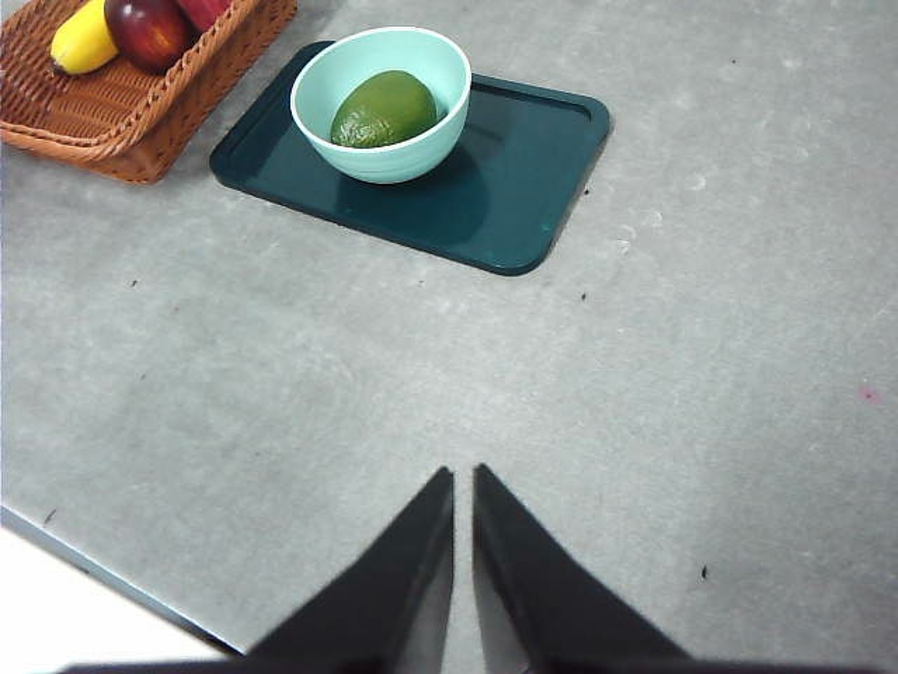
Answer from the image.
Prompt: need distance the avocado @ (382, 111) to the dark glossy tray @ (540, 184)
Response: About 0.116 meters.

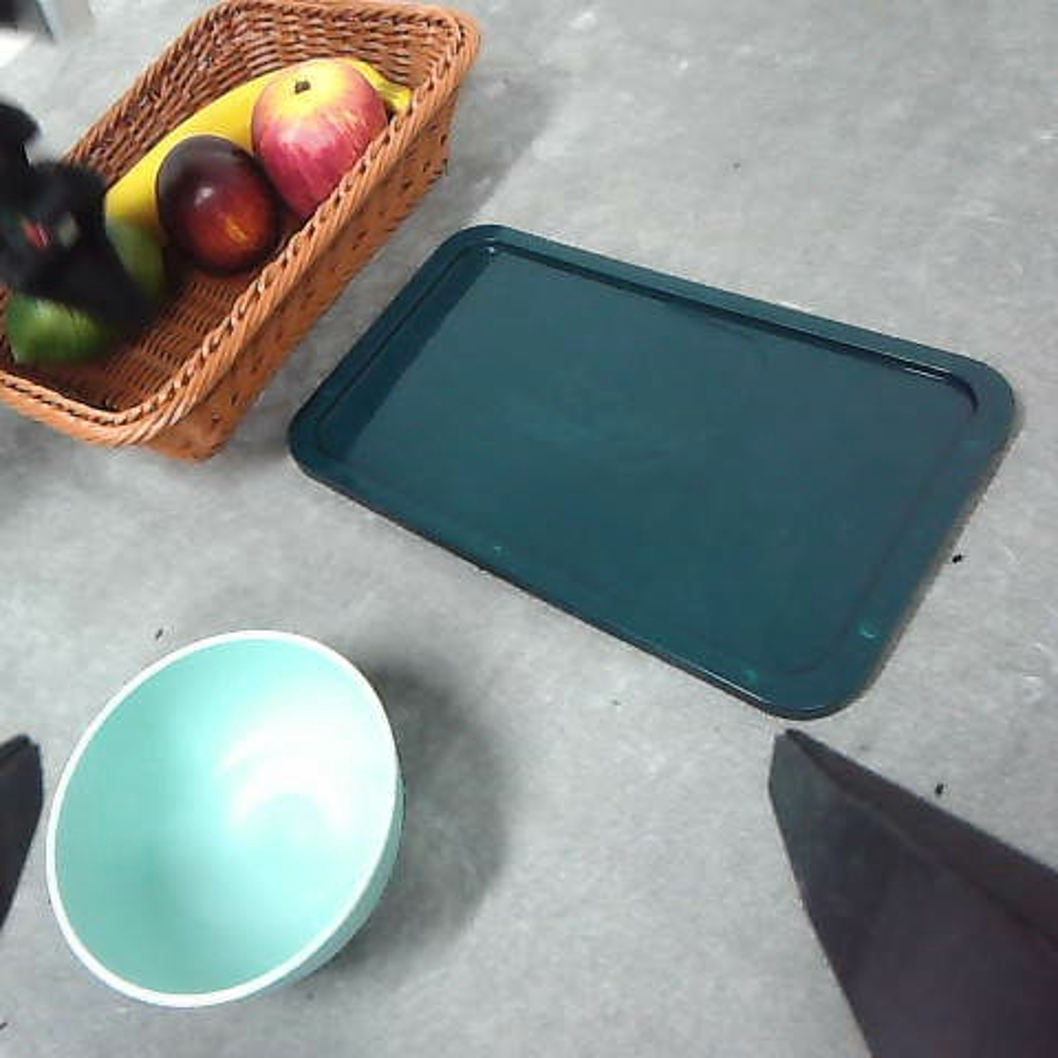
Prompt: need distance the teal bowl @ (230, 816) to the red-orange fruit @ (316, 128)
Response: About 0.320 meters.

